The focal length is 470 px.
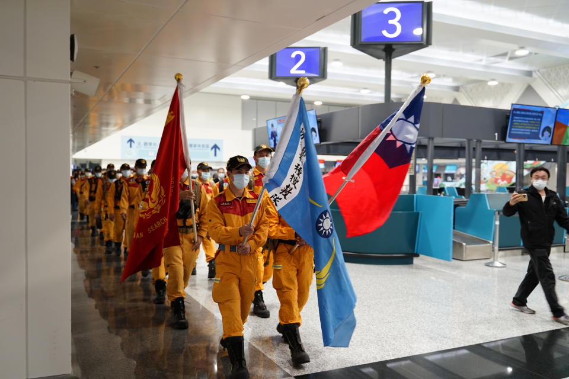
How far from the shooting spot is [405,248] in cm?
816

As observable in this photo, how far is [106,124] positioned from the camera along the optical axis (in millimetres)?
12102

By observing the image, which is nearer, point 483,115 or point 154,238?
point 154,238

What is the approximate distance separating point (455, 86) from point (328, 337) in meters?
23.1

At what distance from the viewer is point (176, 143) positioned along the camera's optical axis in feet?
13.0

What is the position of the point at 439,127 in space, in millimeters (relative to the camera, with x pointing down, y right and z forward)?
(-1185, 2936, 8977)

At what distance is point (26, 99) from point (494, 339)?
14.0ft

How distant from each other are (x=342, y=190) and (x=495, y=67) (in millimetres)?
17573

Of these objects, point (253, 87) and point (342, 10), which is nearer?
point (342, 10)

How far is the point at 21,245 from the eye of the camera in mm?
3004

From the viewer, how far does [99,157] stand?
2136 centimetres

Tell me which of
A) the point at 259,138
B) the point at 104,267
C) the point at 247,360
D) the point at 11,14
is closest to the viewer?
the point at 11,14

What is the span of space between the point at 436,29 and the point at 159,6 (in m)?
11.3

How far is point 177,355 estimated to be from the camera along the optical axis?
3.80 meters

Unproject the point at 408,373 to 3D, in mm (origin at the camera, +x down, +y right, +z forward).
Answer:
(1363, 915, 3510)

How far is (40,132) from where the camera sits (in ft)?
9.92

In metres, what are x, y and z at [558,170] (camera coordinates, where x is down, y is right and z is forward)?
(-0.49, 6.96, 12.05)

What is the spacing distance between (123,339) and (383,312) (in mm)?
2700

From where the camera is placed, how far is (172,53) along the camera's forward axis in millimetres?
4852

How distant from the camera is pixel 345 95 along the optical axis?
25.3 meters

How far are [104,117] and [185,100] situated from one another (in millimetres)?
11516

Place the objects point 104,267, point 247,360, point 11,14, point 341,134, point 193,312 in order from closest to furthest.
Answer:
point 11,14 → point 247,360 → point 193,312 → point 104,267 → point 341,134

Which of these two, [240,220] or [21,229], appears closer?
[21,229]
